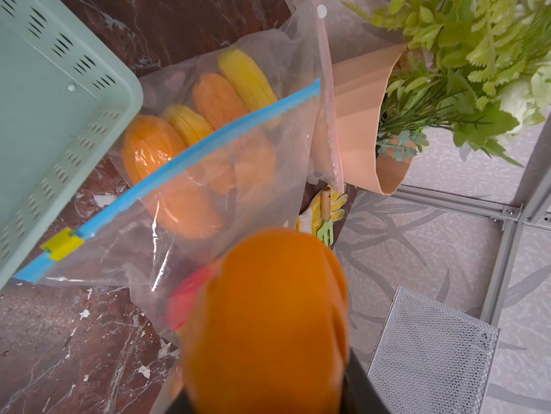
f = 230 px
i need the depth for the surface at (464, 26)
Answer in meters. Approximately 0.196 m.
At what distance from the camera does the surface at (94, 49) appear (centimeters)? Approximately 15.8 cm.
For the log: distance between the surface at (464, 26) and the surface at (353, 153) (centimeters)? Roughly 15.2 cm.
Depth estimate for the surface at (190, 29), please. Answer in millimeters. Its depth is about 275 mm.
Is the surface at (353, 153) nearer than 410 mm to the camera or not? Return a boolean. true
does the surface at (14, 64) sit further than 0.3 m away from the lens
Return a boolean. false
